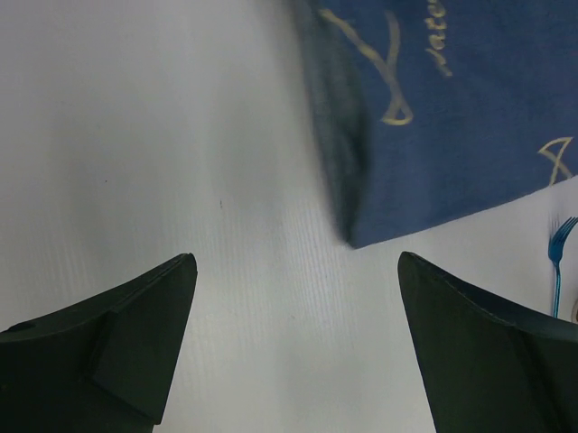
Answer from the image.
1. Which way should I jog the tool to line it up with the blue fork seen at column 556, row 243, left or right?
Right
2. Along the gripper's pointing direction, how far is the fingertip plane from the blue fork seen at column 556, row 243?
Approx. 16.9 centimetres
